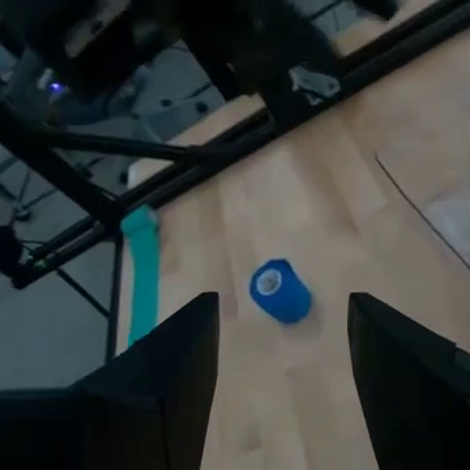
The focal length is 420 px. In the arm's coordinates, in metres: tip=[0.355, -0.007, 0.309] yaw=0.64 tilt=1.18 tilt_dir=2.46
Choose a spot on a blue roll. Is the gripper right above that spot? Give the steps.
Blue roll: at (280, 294)
Where the gripper would land: below the image
Error right in the image ~ -0.108 m
Error up in the image ~ 0.196 m
Image right, in the arm's axes = (cos(yaw), sin(yaw)) = (cos(0.64), sin(0.64)) = (0.802, 0.597)
Image up, in the arm's axes = (-sin(yaw), cos(yaw)) = (-0.597, 0.802)
Move = error right * image right + error up * image up = -0.108 * (0.802, 0.597) + 0.196 * (-0.597, 0.802) = (-0.204, 0.093) m
New position = tip + move = (0.355, -0.007) + (-0.204, 0.093) = (0.151, 0.086) m
Distance to move = sqrt((-0.204)**2 + 0.093**2) = 0.224 m
Lined up (within 0.02 m)? 0.224 >= 0.02, so no
